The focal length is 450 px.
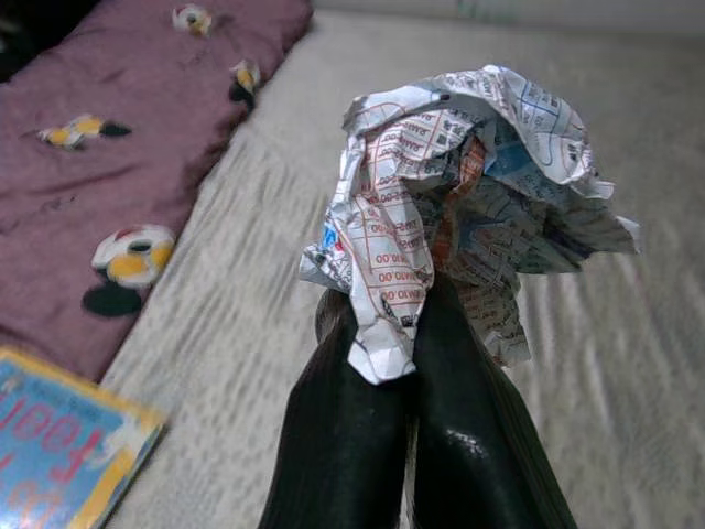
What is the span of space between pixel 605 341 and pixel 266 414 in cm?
36.2

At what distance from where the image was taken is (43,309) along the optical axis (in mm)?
457

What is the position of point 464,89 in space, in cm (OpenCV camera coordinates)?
(2.2, -3.4, 8.9)

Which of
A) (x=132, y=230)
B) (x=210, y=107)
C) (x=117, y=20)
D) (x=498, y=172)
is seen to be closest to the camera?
(x=498, y=172)

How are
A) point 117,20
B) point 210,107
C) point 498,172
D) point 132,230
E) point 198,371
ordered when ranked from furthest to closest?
point 117,20, point 210,107, point 132,230, point 198,371, point 498,172

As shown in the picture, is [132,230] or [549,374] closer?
[549,374]

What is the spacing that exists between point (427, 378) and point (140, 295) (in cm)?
50.2

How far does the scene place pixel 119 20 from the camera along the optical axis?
990 mm

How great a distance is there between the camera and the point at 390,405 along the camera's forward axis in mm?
59

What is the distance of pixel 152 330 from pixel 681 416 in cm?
53.1

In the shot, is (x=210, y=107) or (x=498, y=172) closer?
(x=498, y=172)

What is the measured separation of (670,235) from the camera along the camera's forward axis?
1.997 ft

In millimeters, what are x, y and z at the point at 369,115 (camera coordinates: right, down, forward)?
(4, -30, 91)

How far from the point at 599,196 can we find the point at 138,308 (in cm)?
49.1

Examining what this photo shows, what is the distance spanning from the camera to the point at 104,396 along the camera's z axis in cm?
40.3

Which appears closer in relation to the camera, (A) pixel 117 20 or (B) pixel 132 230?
(B) pixel 132 230

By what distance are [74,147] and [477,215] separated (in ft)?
2.44

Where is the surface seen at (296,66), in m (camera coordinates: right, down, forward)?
(-0.118, -0.417, 0.960)

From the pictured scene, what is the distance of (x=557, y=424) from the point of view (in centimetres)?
41.3

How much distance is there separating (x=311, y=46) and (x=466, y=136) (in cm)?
106.7

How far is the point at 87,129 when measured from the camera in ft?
2.35

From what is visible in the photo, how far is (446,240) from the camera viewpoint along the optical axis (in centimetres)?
11.5

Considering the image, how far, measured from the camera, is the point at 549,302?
1.696ft
